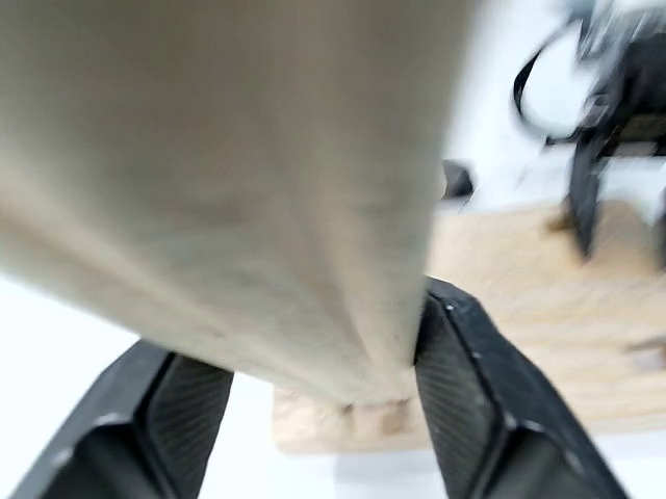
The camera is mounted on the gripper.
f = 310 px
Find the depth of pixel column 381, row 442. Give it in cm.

I'd say 15.2 cm.

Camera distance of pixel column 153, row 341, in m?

Approximately 0.063 m.

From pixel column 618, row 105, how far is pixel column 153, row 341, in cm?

25.2 cm or so.

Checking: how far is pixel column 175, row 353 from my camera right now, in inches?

About 2.4 in from the camera.

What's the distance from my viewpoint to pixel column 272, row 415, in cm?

It's about 15.8 cm away.

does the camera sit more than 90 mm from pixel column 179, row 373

Nope

